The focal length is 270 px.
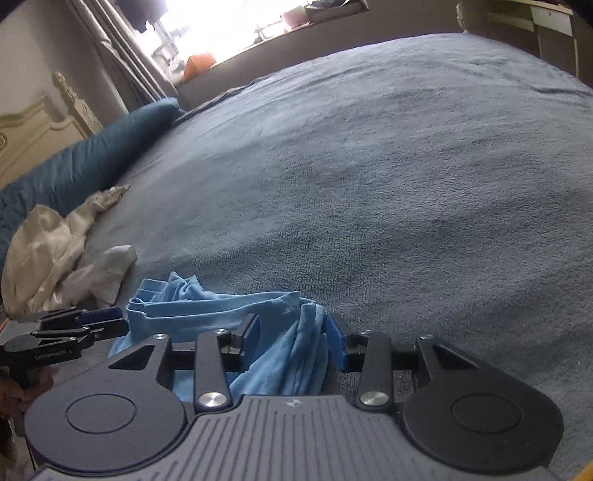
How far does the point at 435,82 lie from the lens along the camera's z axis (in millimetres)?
339

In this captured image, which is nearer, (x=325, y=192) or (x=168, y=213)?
(x=325, y=192)

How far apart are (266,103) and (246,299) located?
533mm

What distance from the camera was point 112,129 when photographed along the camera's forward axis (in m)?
0.84

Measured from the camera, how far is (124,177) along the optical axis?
2.666ft

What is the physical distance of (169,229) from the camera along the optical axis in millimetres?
356

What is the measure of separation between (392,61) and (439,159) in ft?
1.47

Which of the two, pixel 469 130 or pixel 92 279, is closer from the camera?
pixel 469 130

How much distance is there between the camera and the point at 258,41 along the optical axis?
5.198 ft

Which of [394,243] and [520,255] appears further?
[394,243]

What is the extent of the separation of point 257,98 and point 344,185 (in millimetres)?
557

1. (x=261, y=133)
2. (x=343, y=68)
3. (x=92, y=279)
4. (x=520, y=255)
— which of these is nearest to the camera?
(x=520, y=255)

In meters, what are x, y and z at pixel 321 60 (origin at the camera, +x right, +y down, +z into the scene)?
(0.093, -0.641, 0.743)

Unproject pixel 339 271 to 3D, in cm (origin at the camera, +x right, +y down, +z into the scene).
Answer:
(3.4, 1.3, 19.9)

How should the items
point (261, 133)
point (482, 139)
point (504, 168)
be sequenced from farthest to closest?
point (261, 133) → point (482, 139) → point (504, 168)

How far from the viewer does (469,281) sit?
0.483 feet

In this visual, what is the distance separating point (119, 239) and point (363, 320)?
46.5 cm

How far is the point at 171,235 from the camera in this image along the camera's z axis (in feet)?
1.12

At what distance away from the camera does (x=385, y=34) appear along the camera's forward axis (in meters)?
1.04

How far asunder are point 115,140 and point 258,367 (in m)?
1.06

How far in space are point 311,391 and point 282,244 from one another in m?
0.14

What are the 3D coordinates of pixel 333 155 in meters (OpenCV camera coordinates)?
(0.045, -0.111, 0.294)

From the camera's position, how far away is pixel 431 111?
0.28 m
